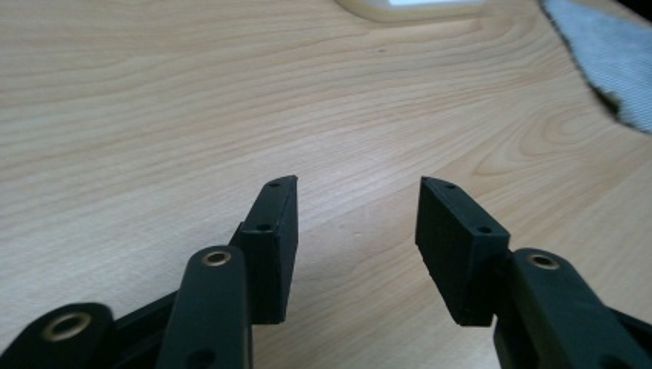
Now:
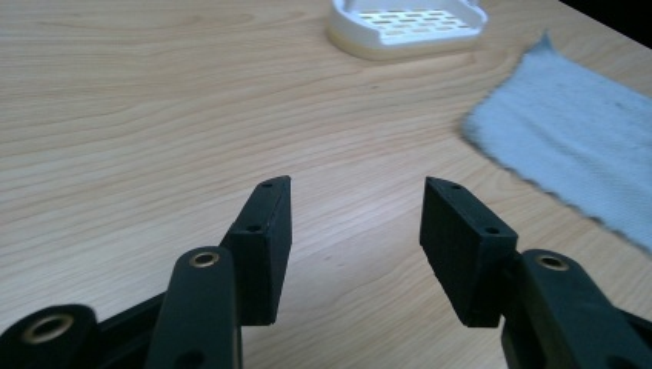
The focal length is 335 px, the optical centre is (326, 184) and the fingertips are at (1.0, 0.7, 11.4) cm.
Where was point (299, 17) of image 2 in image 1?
out of view
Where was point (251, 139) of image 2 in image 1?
[256, 100]
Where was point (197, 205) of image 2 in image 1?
[203, 168]
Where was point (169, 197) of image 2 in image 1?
[173, 160]
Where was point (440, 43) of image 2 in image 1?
[448, 7]
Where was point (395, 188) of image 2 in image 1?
[407, 155]
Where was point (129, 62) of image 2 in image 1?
[118, 11]
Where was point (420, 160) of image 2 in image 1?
[431, 128]
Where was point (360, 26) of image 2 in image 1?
out of view
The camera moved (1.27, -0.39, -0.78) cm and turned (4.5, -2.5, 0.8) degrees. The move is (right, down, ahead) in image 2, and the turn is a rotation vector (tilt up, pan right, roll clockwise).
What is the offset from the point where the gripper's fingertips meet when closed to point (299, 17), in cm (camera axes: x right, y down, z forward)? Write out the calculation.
Same point in image 1: out of view, so can't triangulate
Depth ≈ 29.0 cm
Right of the camera ≈ -2.4 cm
Down from the camera ≈ -14.6 cm
From the fingertips = (right, down, depth) - fingertips = (-2.4, -14.6, 29.0) - (1.0, 0.7, 11.4) = (-3.4, -15.3, 17.6) cm
Between the fingers? no
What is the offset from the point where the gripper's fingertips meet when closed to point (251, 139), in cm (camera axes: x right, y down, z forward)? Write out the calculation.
Same point in image 1: (256, 100)
Lens distortion: small
Corrected for the turn = (256, 100) rotated by (-4.5, 2.5, -0.8) degrees = (271, 129)
Shift in x = 271 - 251 = 20 px
Pixels from centre = 271 - 326 = -55 px
Depth = (focal length · move right - pixels from centre · move ahead) / shift = (335 · 1.27 - (-55) · (-0.78)) / 20 = (425.45 - 42.9) / 20 = 382.55 / 20 = 19.1 cm
Right of the camera = (x - centre x) · depth / focal length = (251 - 326) · 19.1 / 335 = -4.3 cm
Down from the camera = (y - centre y) · depth / focal length = (139 - 184) · 19.1 / 335 = -2.6 cm
From the fingertips = (right, down, depth) - fingertips = (-4.3, -2.6, 19.1) - (1.0, 0.7, 11.4) = (-5.3, -3.3, 7.7) cm
Between the fingers? no
